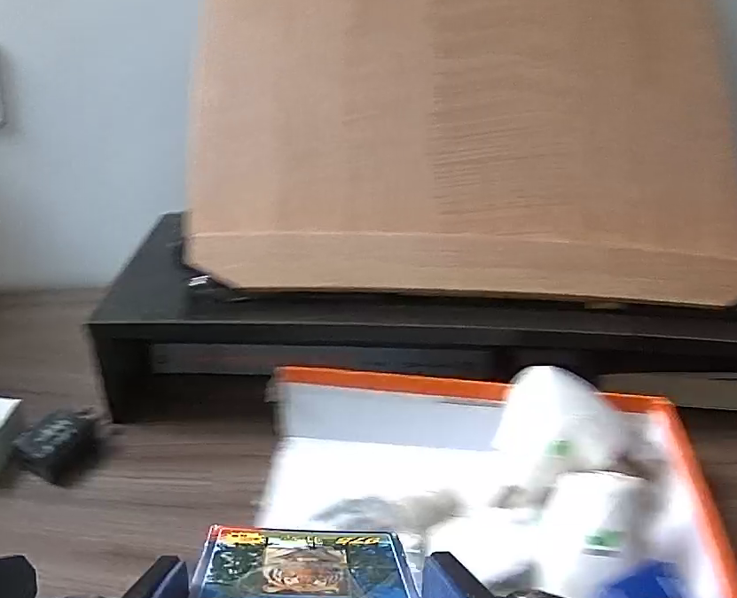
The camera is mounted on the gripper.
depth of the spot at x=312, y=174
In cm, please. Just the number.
41.5
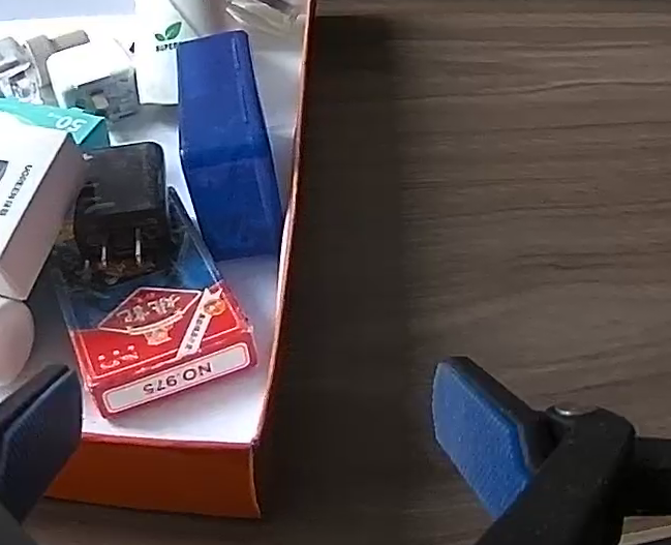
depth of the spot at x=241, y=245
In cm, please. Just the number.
29.5
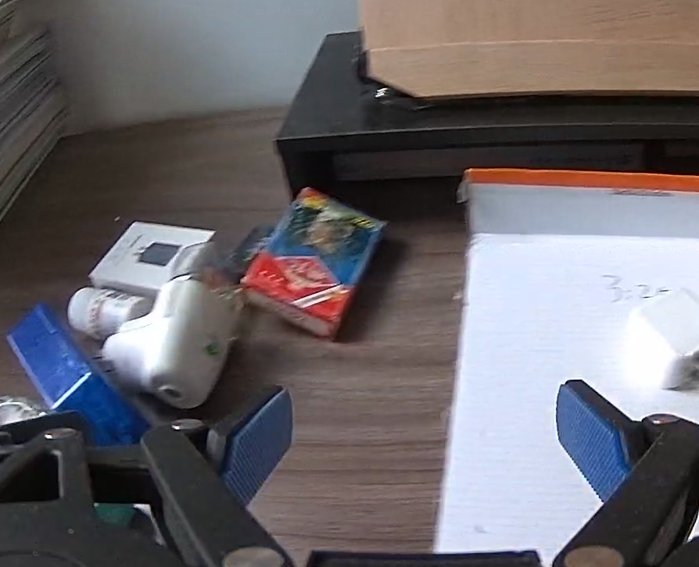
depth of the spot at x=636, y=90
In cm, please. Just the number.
32.3
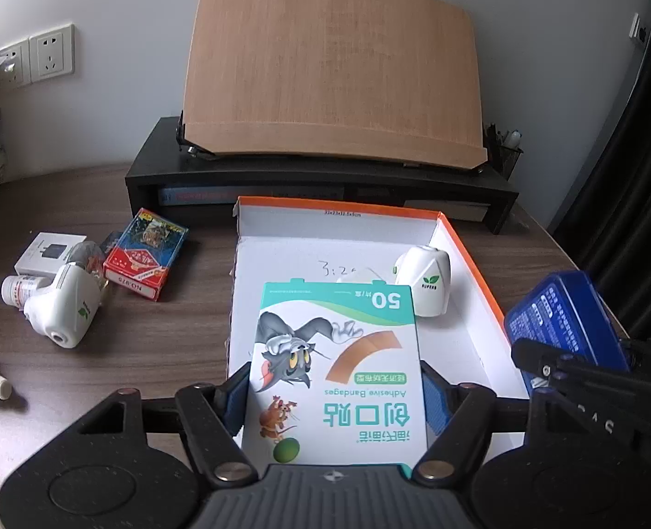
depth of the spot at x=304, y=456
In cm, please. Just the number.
10.5
